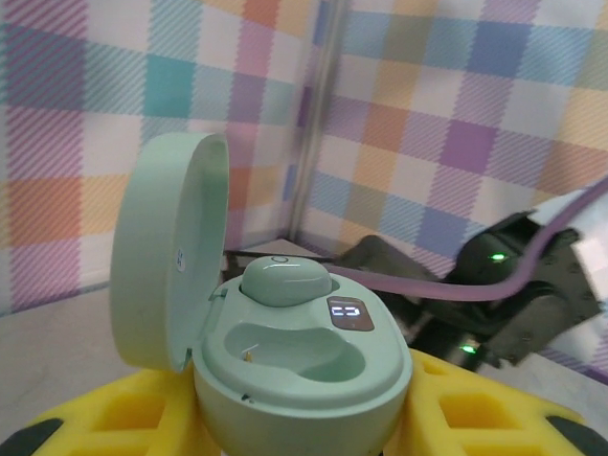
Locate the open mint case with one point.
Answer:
(305,356)

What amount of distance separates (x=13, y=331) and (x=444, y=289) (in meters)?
0.498

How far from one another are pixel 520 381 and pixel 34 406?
61.3 cm

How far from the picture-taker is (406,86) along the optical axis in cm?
82.3

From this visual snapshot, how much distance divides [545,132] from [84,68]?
2.366ft

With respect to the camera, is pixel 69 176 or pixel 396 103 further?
pixel 396 103

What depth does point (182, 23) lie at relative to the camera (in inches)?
23.62

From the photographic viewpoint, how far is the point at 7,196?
19.13 inches

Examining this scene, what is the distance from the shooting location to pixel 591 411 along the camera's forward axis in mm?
565

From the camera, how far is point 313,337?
0.249 ft

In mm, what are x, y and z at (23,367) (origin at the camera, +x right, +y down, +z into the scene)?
(-300, 149, 433)

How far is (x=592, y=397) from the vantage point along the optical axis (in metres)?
0.596

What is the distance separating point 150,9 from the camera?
55.2 centimetres

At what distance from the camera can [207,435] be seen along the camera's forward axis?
7.3 centimetres

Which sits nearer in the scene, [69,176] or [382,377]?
[382,377]

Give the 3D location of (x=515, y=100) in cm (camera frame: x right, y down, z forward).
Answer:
(37.3, -22.5, 72.0)

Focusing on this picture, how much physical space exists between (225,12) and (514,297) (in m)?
0.618

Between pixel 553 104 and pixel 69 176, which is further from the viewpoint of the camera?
pixel 553 104
